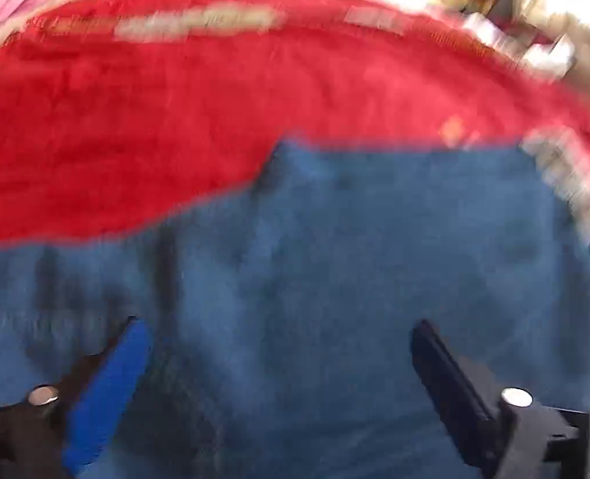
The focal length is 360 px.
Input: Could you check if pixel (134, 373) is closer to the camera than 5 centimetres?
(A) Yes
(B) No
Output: B
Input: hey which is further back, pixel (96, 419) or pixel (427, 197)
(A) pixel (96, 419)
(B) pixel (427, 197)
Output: B
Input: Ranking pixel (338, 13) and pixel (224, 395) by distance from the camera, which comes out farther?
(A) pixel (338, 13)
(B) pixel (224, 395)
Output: A
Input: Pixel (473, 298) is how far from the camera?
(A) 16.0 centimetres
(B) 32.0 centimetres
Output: A
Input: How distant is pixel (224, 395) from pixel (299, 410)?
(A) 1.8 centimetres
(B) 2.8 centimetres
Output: B
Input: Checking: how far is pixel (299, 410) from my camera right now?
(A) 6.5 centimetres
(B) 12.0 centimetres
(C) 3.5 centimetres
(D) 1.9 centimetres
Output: B
